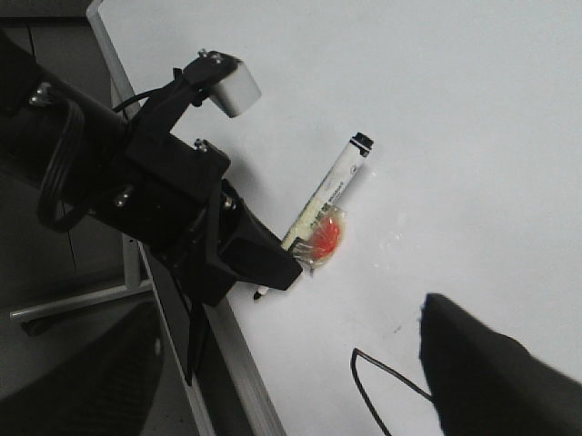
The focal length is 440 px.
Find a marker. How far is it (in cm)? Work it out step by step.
Position in the image: (356, 150)
Edge pixels: (290, 249), (366, 136)
Size in the image = √((366 - 290)² + (249 - 136)²) = 136 px
True size ≈ 9.2 cm
Distance from the camera = focal length · true size / size in the image = 440 · 9.2 / 136 = 29.8 cm
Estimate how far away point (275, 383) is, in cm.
29.4
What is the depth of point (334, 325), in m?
0.285
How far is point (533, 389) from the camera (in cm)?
7.1
